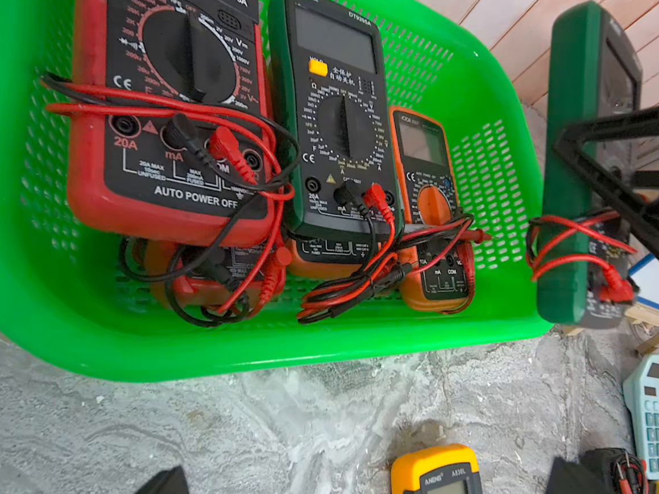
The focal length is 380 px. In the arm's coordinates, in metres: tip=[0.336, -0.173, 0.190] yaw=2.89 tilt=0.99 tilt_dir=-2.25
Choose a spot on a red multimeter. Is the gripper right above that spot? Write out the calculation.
Red multimeter: at (167, 3)
Spot straight below the gripper: (212, 453)
Gap right in the picture ≈ -0.072 m
Gap up in the picture ≈ 0.185 m
Picture right, in the arm's axes = (cos(yaw), sin(yaw)) = (cos(2.89), sin(2.89)) = (-0.969, 0.249)
Picture up, in the arm's axes = (-sin(yaw), cos(yaw)) = (-0.249, -0.969)
Move = gap right × picture right + gap up × picture up = -0.072 × (-0.969, 0.249) + 0.185 × (-0.249, -0.969) = (0.024, -0.197) m
Target = tip + move = (0.336, -0.173) + (0.024, -0.197) = (0.360, -0.370) m
Length of the move = √(0.024² + (-0.197)²) = 0.198 m
Lined up (within 0.02 m)? 0.198 ≥ 0.02, so no
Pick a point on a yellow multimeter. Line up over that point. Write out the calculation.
Yellow multimeter: at (436, 474)
Spot straight below the gripper: (212, 453)
Gap right in the picture ≈ 0.153 m
Gap up in the picture ≈ -0.015 m
Picture right, in the arm's axes = (cos(yaw), sin(yaw)) = (cos(2.89), sin(2.89)) = (-0.969, 0.249)
Picture up, in the arm's axes = (-sin(yaw), cos(yaw)) = (-0.249, -0.969)
Move = gap right × picture right + gap up × picture up = 0.153 × (-0.969, 0.249) + (-0.015) × (-0.249, -0.969) = (-0.145, 0.053) m
Target = tip + move = (0.336, -0.173) + (-0.145, 0.053) = (0.191, -0.120) m
Length of the move = √((-0.145)² + 0.053²) = 0.154 m
Lined up to begin with (within 0.02 m)? 0.154 ≥ 0.02, so no
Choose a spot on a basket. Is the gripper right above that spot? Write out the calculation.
Basket: at (42, 278)
Spot straight below the gripper: (212, 453)
Gap right in the picture ≈ -0.090 m
Gap up in the picture ≈ 0.061 m
Picture right, in the arm's axes = (cos(yaw), sin(yaw)) = (cos(2.89), sin(2.89)) = (-0.969, 0.249)
Picture up, in the arm's axes = (-sin(yaw), cos(yaw)) = (-0.249, -0.969)
Move = gap right × picture right + gap up × picture up = -0.090 × (-0.969, 0.249) + 0.061 × (-0.249, -0.969) = (0.072, -0.082) m
Target = tip + move = (0.336, -0.173) + (0.072, -0.082) = (0.408, -0.255) m
Length of the move = √(0.072² + (-0.082)²) = 0.109 m
Lined up (within 0.02 m)? 0.109 ≥ 0.02, so no
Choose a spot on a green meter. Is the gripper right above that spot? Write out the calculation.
Green meter: at (595, 72)
Spot straight below the gripper: (212, 453)
Gap right in the picture ≈ 0.125 m
Gap up in the picture ≈ 0.177 m
Picture right, in the arm's axes = (cos(yaw), sin(yaw)) = (cos(2.89), sin(2.89)) = (-0.969, 0.249)
Picture up, in the arm's axes = (-sin(yaw), cos(yaw)) = (-0.249, -0.969)
Move = gap right × picture right + gap up × picture up = 0.125 × (-0.969, 0.249) + 0.177 × (-0.249, -0.969) = (-0.165, -0.140) m
Target = tip + move = (0.336, -0.173) + (-0.165, -0.140) = (0.171, -0.313) m
Length of the move = √((-0.165)² + (-0.140)²) = 0.216 m
Lined up (within 0.02 m)? 0.216 ≥ 0.02, so no
